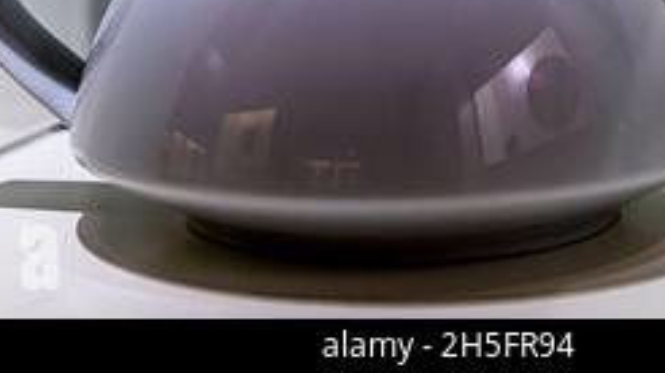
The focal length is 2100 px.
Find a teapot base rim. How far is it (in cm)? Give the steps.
Location: (409, 247)
Opposite edges: (198, 236), (620, 214)
Span in the image = √((620 - 198)² + (236 - 214)²) = 423 px
Actual span ≈ 12.2 cm
Distance from the camera = focal length × actual span / span in the image = 2100 × 12.2 / 423 = 60.6 cm
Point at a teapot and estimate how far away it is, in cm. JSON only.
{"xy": [398, 20], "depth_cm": 58.4}
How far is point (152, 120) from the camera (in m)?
0.599
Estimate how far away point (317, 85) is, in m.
0.578
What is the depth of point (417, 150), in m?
0.572
